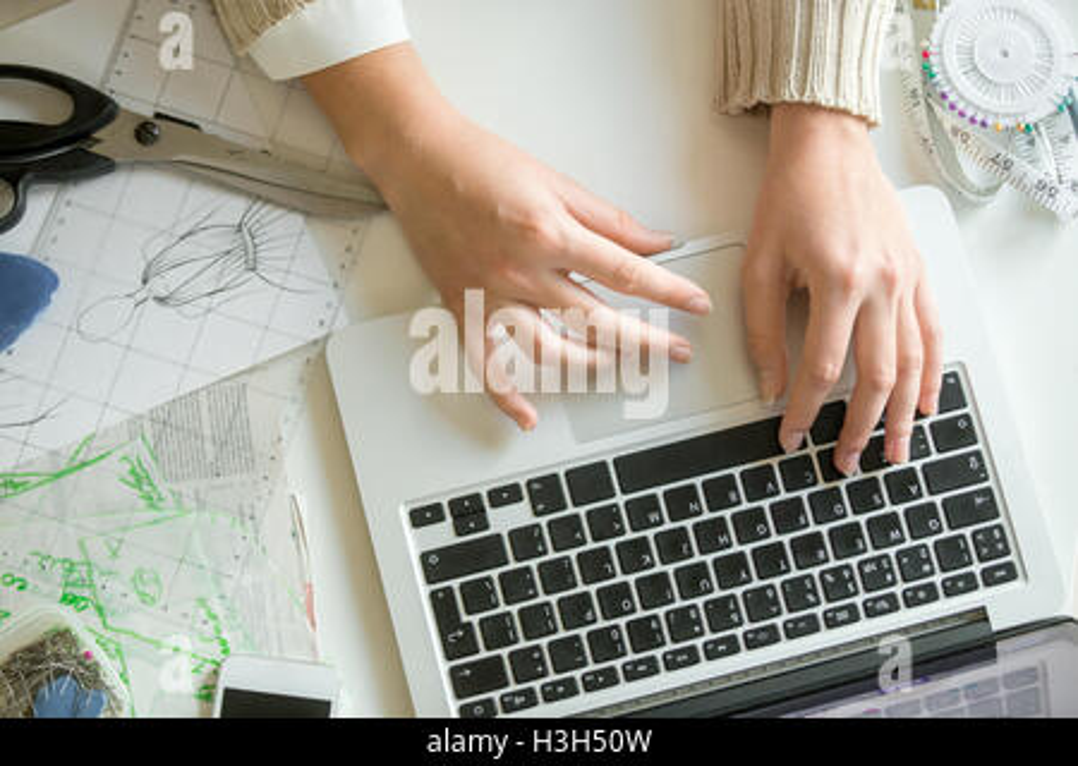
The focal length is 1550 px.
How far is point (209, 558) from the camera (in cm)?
75.1
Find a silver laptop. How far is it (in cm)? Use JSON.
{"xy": [688, 527], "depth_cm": 73.3}
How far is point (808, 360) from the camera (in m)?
0.73
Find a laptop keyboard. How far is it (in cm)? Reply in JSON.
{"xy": [703, 554], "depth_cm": 73.3}
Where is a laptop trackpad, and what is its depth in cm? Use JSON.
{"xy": [693, 379], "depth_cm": 74.1}
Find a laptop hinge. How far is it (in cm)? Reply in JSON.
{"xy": [818, 671], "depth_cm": 73.7}
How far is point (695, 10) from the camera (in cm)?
77.3
